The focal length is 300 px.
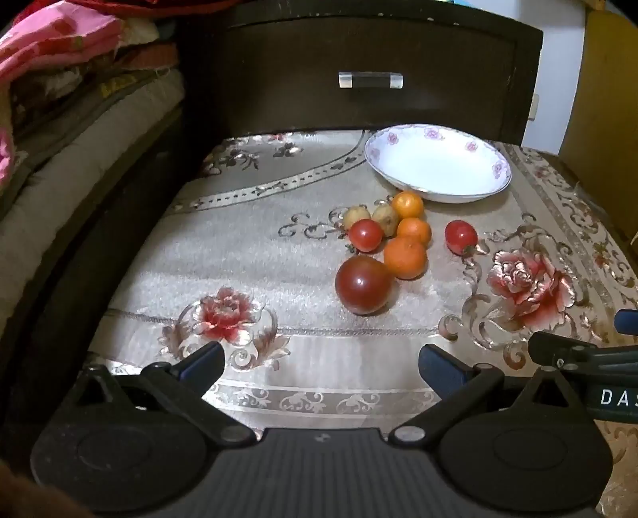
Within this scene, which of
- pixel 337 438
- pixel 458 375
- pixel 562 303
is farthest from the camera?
pixel 562 303

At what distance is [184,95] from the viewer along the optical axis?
37.9cm

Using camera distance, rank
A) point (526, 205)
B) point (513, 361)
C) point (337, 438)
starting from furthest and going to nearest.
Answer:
point (526, 205) > point (513, 361) > point (337, 438)

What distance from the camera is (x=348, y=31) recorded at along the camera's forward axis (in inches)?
11.90

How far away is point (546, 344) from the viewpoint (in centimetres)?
12.9

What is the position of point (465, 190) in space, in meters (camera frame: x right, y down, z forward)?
(0.170, -0.100, 0.309)

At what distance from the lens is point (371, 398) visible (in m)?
0.18

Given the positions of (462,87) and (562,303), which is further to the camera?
(462,87)

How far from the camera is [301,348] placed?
205mm

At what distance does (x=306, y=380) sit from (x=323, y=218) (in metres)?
0.17

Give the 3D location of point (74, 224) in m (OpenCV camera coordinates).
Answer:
(-0.230, -0.047, 0.204)

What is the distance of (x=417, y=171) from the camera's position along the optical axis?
0.34 metres

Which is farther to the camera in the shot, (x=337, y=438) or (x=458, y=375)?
(x=458, y=375)

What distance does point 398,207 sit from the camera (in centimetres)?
26.8

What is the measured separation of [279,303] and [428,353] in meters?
0.13

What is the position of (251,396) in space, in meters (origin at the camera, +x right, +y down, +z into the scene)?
(-0.046, 0.080, 0.182)

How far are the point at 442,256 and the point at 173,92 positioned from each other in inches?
16.93

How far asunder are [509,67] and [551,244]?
0.953 feet

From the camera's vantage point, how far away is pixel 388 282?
8.11 inches

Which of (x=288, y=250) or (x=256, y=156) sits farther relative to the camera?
(x=256, y=156)

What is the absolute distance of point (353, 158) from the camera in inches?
14.85

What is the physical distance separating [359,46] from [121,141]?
1.088 feet

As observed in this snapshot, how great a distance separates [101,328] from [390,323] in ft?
0.83
